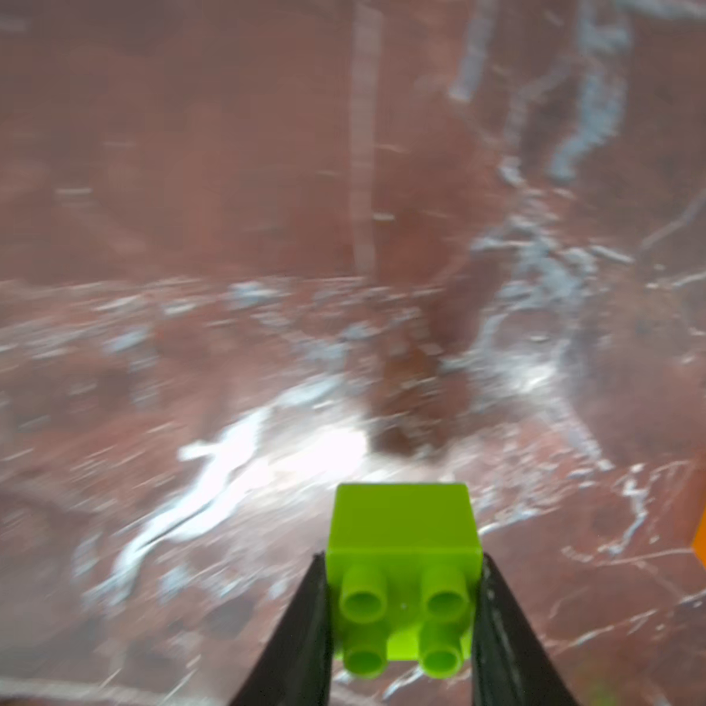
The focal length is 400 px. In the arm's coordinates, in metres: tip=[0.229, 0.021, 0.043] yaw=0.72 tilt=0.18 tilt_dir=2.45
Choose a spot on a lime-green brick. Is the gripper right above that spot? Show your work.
Lime-green brick: pixel (399, 518)
Spot straight below the gripper: (401, 572)
Error right in the picture: about 0.000 m
Error up in the picture: about 0.016 m
Picture right, in the arm's axes = (cos(yaw), sin(yaw)) = (cos(0.72), sin(0.72)) = (0.752, 0.659)
Picture up, in the arm's axes = (-sin(yaw), cos(yaw)) = (-0.659, 0.752)
Move = error right * picture right + error up * picture up = 0.000 * (0.752, 0.659) + 0.016 * (-0.659, 0.752) = (-0.011, 0.012) m
Goal = tip + move = (0.229, 0.021) + (-0.011, 0.012) = (0.218, 0.033) m
Distance to move = sqrt((-0.011)^2 + 0.012^2) = 0.016 m
Lined up (within 0.02 m)? 0.016 < 0.02, so yes
